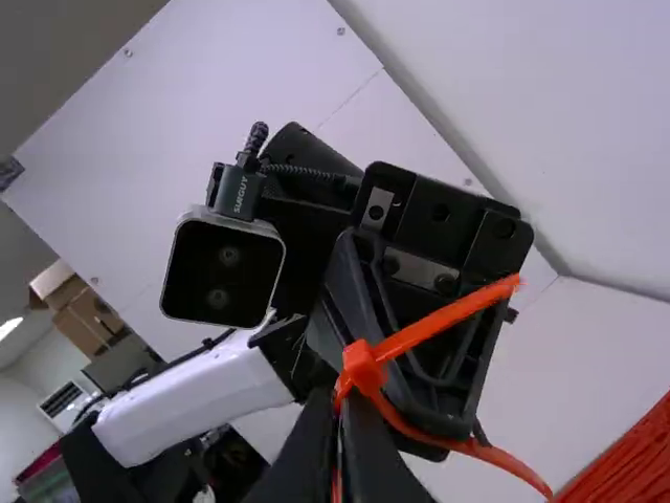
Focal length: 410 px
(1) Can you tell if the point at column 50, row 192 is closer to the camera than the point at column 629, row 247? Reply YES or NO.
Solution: NO
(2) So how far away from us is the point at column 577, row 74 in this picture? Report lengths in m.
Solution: 0.51
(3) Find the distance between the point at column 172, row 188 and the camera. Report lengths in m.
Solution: 0.85
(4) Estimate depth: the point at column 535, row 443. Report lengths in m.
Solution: 0.62
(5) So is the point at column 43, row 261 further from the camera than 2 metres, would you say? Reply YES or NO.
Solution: YES
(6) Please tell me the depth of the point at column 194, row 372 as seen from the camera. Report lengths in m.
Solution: 0.30
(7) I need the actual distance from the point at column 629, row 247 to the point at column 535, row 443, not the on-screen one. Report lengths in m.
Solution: 0.35
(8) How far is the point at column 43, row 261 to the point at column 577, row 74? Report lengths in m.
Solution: 4.25
